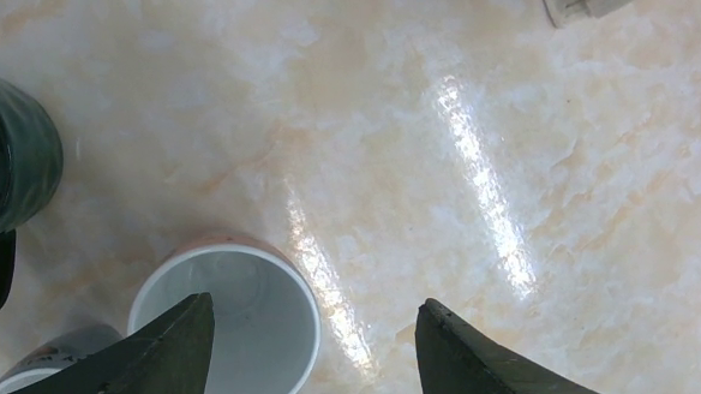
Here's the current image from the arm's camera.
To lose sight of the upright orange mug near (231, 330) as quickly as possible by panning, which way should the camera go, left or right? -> Right
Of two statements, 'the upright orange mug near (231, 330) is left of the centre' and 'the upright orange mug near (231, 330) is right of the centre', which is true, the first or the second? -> The first
